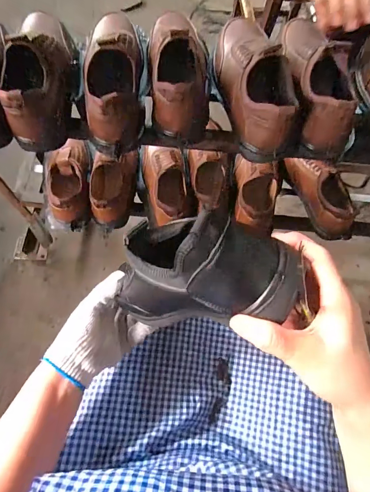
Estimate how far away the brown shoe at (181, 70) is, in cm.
51.8
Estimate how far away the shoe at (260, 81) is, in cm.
51.3
